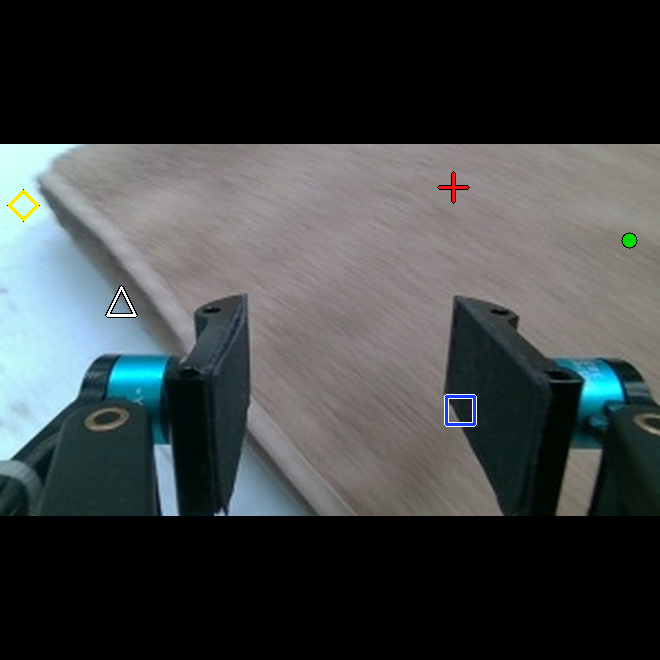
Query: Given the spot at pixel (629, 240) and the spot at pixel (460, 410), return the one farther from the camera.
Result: spot at pixel (629, 240)
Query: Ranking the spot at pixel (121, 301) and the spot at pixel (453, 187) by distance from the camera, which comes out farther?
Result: spot at pixel (453, 187)
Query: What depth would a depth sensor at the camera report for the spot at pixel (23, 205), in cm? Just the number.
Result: 20.1
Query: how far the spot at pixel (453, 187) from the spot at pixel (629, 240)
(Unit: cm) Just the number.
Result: 7.3
